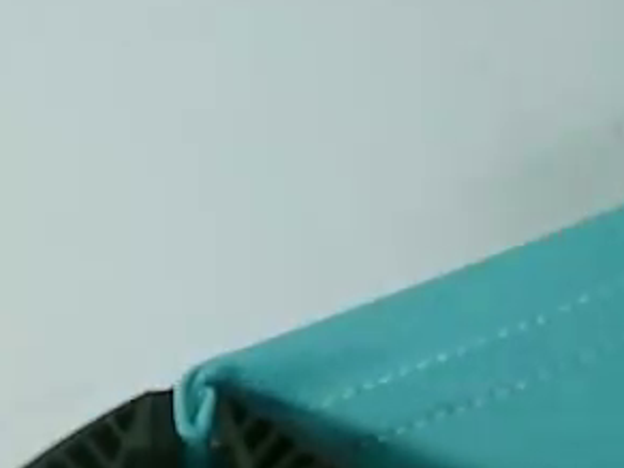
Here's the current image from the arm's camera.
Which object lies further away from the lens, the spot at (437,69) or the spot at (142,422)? spot at (437,69)
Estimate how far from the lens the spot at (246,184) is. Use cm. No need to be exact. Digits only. 29
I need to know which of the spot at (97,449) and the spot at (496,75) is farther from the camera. spot at (496,75)
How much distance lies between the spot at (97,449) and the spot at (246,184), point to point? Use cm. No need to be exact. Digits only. 18
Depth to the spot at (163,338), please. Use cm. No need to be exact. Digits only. 31
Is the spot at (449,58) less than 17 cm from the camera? No.
